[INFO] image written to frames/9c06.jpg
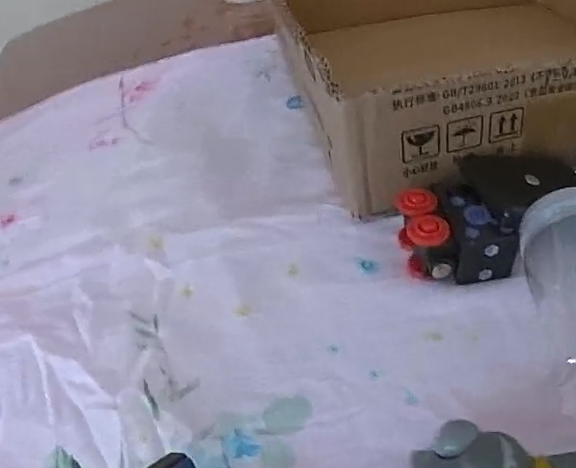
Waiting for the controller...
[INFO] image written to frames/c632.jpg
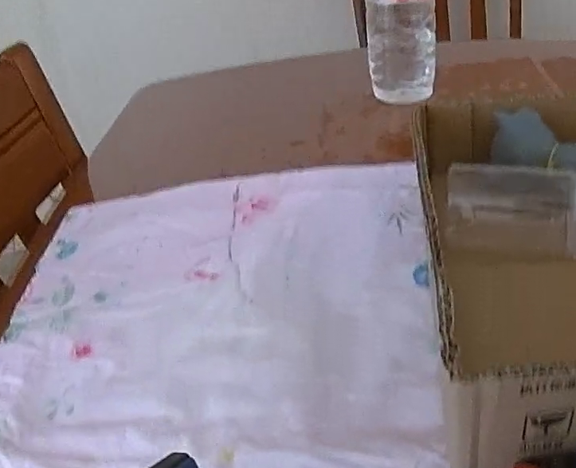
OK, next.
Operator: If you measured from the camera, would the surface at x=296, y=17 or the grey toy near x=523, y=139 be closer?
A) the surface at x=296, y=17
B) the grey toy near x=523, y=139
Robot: B
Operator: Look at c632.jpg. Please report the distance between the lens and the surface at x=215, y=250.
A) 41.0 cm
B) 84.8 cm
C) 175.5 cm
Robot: A
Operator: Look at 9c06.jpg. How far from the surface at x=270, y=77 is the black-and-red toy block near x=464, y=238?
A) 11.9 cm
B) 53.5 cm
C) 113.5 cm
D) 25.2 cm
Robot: D
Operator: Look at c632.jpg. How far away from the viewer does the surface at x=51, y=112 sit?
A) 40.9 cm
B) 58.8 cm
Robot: B
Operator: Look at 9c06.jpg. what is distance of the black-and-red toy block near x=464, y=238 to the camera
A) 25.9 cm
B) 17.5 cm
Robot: A
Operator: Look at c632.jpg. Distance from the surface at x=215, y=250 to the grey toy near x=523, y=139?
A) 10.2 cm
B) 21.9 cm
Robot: B
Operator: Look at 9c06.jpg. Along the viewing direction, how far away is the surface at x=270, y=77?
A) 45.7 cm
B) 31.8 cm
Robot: A
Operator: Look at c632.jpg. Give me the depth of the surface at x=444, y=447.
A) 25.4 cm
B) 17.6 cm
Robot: A
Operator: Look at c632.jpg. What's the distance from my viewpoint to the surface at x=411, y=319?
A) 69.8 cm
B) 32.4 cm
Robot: B
